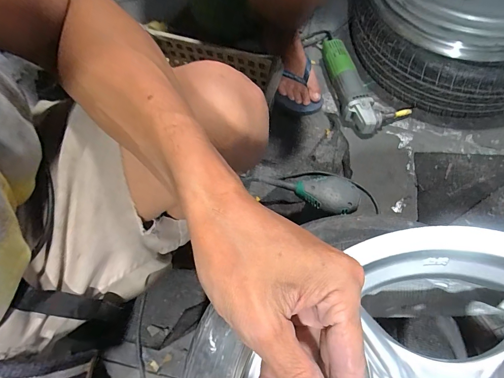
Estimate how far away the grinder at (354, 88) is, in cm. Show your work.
Edge pixels: (323, 41), (402, 119)
True span ~ 26.8 cm
Span in pixels = sqrt((402 - 323)**2 + (119 - 41)**2) = 111 px
Focal length ~ 320 px
Distance = focal length * true span / span in pixels = 320 * 26.8 / 111 = 77.3 cm
